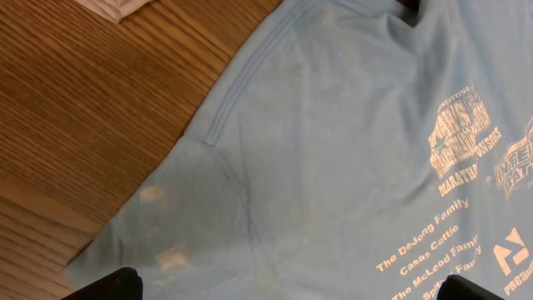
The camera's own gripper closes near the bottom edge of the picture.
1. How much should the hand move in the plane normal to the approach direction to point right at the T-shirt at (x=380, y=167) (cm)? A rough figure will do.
8 cm right, 4 cm down
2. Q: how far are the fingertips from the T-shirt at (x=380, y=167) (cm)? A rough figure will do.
20 cm
